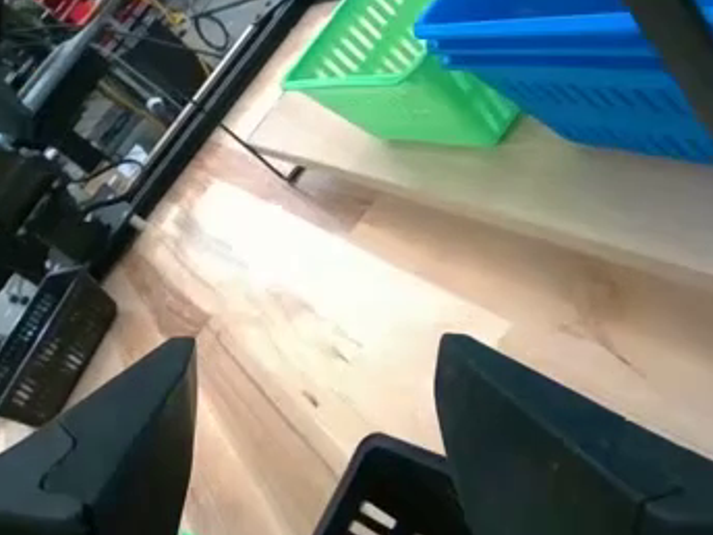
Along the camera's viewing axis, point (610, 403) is 0.244 metres out.
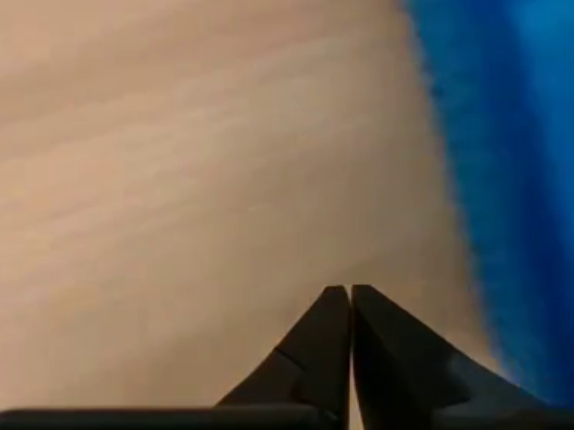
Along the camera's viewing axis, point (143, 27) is 0.147 metres out.
